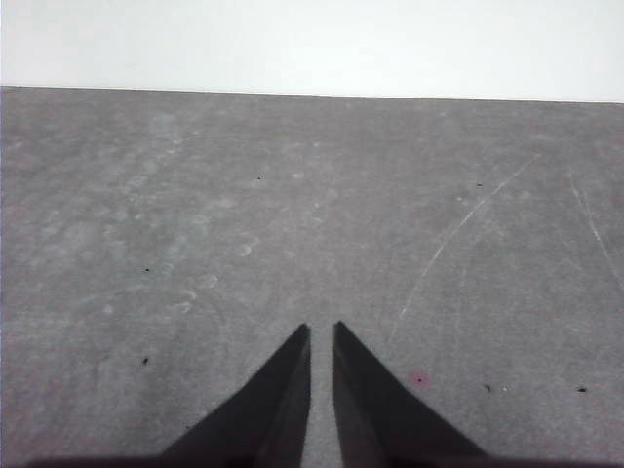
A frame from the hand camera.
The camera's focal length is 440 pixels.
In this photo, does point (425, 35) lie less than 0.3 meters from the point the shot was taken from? nope
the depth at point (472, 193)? Looks like 44 centimeters.
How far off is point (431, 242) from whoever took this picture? 37 centimeters from the camera.
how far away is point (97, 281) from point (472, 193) It's about 34 centimeters.
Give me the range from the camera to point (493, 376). It's 26 centimeters away.
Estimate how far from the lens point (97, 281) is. Approximately 31 centimeters.
